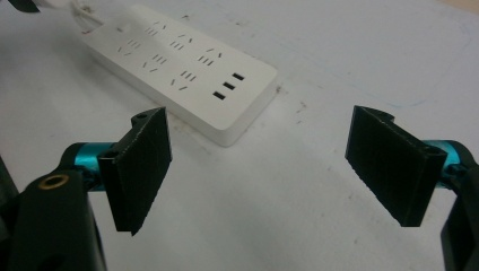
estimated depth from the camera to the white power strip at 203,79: 23.2 cm.
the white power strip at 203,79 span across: 8.9 cm.
